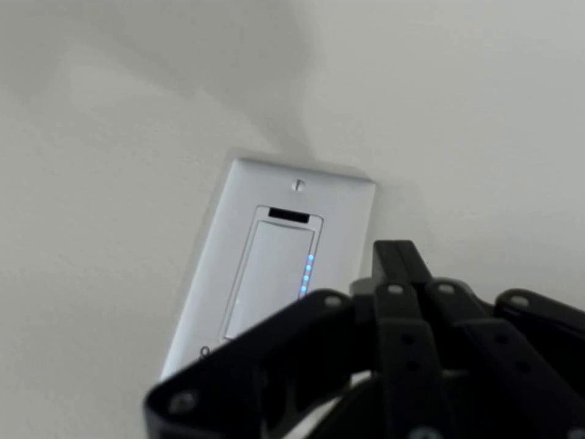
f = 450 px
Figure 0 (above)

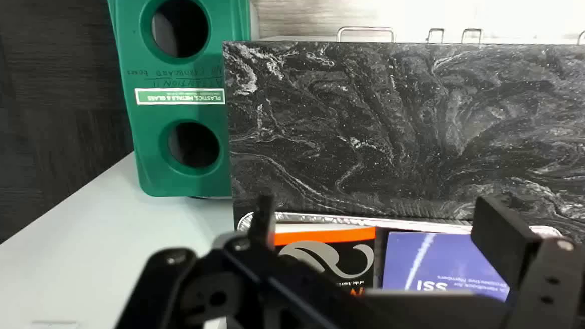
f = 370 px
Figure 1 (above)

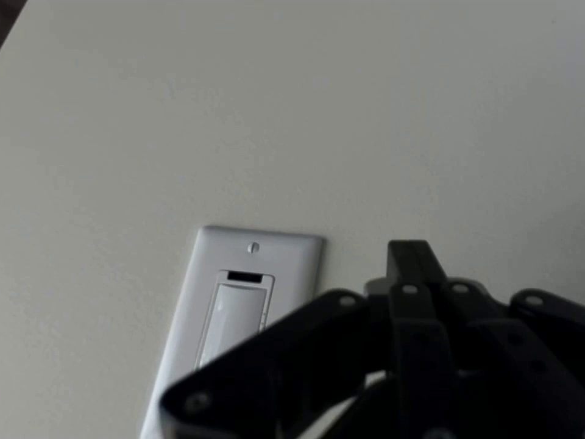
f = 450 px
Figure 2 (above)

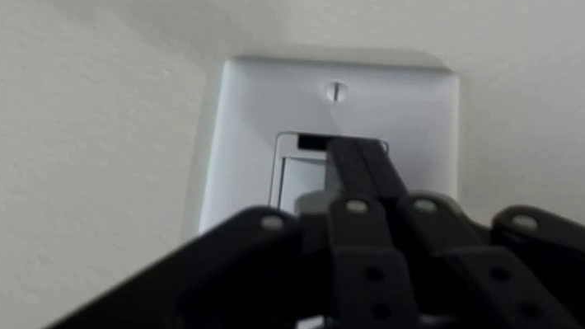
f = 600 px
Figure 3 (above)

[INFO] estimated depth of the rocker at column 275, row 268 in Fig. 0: 21 cm.
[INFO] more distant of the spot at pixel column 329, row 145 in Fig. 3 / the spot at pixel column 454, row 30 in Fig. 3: The spot at pixel column 454, row 30 in Fig. 3.
